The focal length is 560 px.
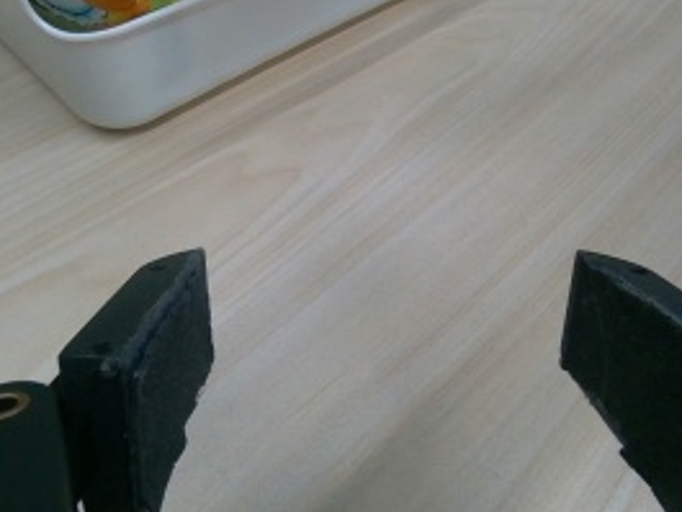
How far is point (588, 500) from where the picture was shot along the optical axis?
154 millimetres

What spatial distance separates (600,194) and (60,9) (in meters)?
0.217

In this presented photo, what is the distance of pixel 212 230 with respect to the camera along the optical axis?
0.662ft

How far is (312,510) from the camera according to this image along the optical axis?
0.149 m

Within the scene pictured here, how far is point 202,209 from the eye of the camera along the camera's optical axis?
208mm

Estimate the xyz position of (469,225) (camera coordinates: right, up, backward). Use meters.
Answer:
(0.048, 0.012, -0.210)

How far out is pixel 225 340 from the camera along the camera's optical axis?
0.580ft

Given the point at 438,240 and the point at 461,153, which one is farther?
the point at 461,153

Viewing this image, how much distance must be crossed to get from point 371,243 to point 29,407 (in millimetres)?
149

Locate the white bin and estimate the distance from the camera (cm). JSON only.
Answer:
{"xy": [220, 32], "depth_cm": 21.7}

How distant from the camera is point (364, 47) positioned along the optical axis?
0.273m

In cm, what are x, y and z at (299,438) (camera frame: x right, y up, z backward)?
(-1.2, -5.2, -16.0)

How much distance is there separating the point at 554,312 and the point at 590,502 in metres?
0.061

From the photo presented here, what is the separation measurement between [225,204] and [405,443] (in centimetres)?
10.8

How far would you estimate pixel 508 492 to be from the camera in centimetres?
15.4

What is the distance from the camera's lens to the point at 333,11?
0.855 feet

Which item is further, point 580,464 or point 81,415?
point 580,464

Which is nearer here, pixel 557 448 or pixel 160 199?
pixel 557 448
